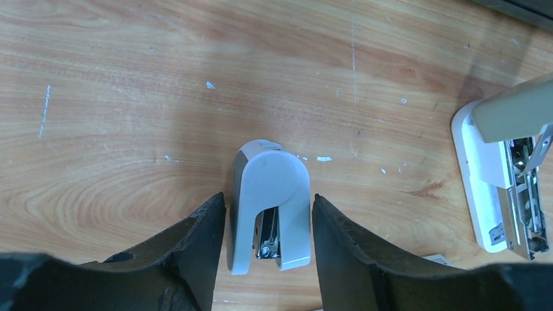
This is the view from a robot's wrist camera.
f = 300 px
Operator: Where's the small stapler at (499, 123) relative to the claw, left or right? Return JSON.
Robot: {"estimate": "right"}
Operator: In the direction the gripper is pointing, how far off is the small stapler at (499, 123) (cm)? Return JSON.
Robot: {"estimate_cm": 2.4}
